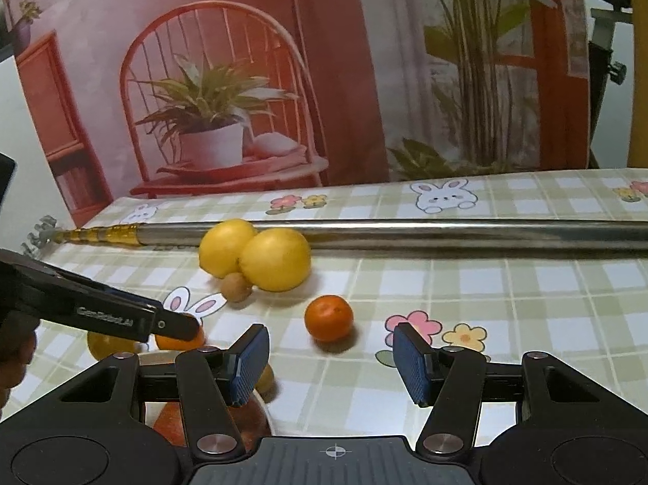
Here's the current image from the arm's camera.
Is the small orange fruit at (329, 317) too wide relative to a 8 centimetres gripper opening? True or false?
false
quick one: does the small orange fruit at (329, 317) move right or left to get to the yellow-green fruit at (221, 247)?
left
